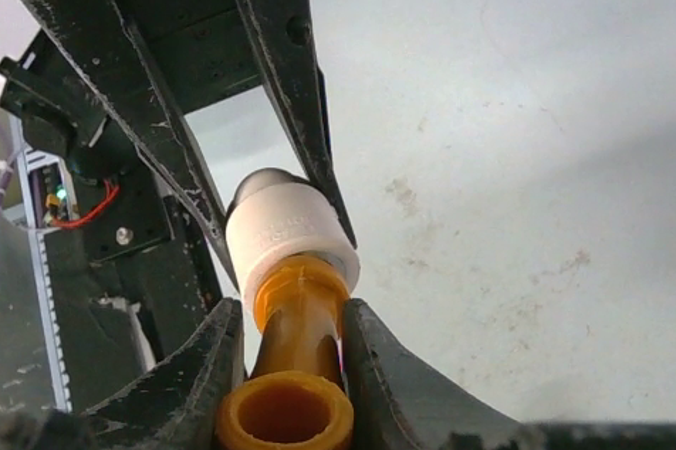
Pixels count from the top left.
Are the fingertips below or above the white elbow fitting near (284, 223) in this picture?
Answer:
Below.
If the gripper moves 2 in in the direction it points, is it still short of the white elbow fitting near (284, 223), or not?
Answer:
No.
